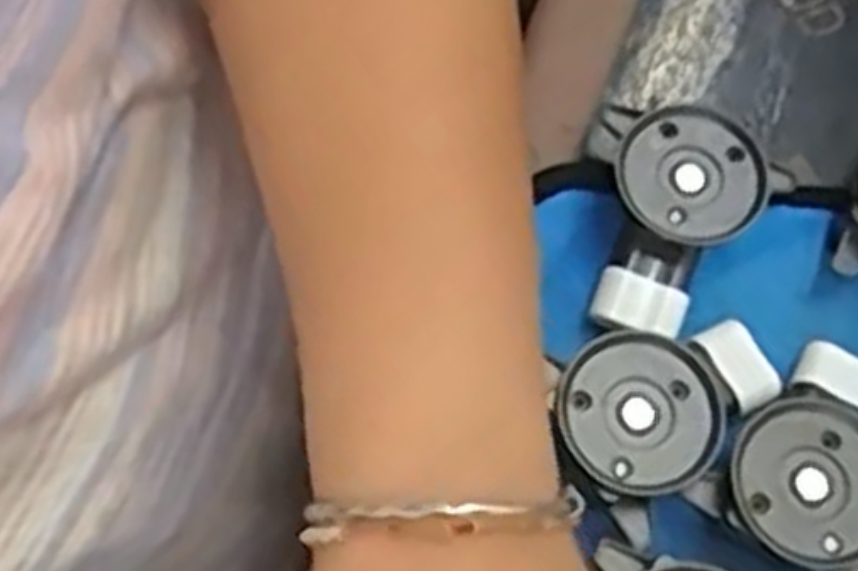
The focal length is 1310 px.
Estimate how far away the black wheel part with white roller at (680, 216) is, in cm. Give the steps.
Edges: (704, 109), (669, 339)
Real size ~ 6.7 cm
Apparent size = sqrt((704 - 669)**2 + (339 - 109)**2) = 233 px
Depth = focal length * real size / apparent size = 1310 * 6.7 / 233 = 37.7 cm
